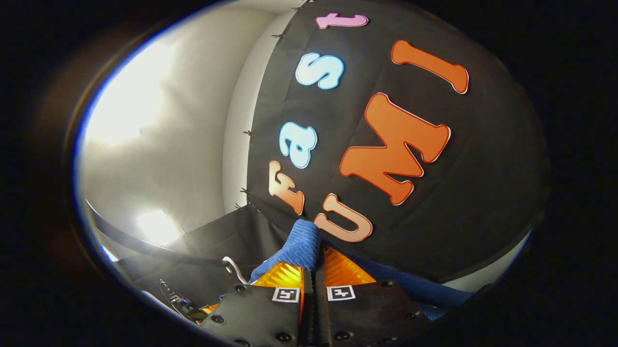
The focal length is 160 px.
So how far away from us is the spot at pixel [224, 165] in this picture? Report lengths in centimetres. 152.5 cm.
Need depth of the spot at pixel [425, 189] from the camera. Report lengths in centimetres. 47.4 cm.
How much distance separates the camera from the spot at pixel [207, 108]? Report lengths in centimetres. 105.6 cm.
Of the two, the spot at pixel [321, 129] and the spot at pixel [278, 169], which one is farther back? The spot at pixel [278, 169].
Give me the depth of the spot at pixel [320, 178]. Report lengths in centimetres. 76.8 cm.
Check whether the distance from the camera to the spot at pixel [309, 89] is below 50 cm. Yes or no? No.
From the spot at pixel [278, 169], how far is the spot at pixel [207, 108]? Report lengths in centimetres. 99.4 cm.
